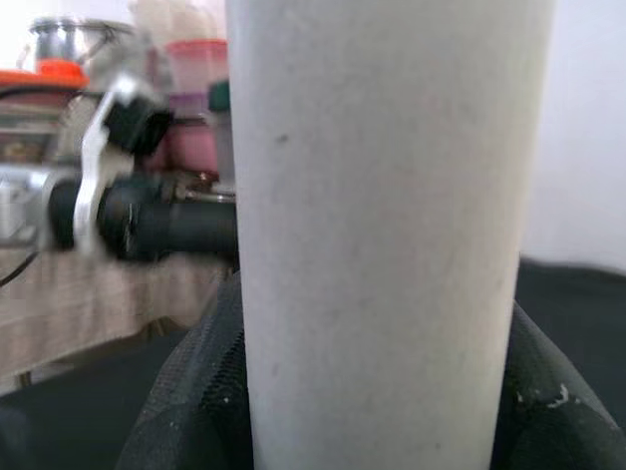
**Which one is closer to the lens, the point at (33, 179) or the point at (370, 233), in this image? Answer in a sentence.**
Between the point at (33, 179) and the point at (370, 233), the one closer to the camera is the point at (370, 233).

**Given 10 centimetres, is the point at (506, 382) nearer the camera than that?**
yes

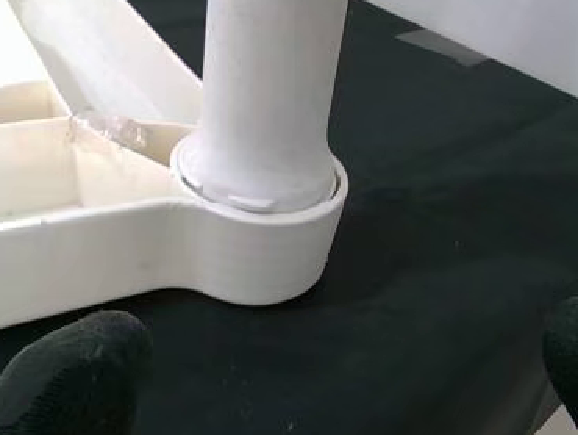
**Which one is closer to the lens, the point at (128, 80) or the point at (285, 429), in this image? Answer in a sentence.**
Between the point at (128, 80) and the point at (285, 429), the one closer to the camera is the point at (285, 429).

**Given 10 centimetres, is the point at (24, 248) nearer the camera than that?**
no

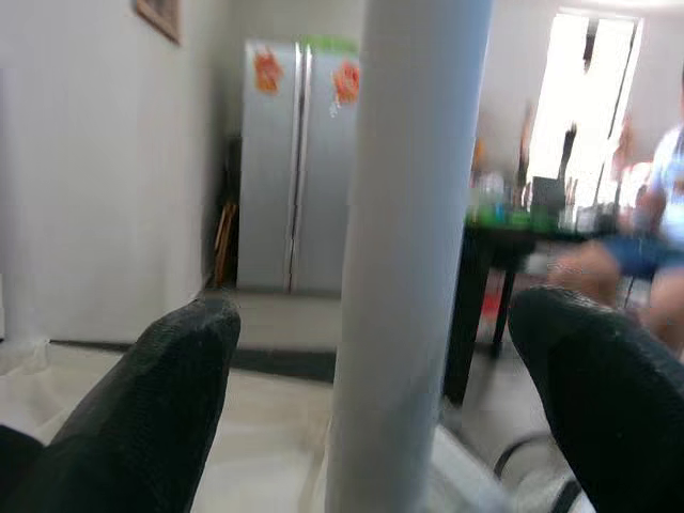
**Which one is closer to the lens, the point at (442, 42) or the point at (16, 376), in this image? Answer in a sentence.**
Between the point at (442, 42) and the point at (16, 376), the one closer to the camera is the point at (442, 42).

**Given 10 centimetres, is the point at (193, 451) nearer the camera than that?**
yes

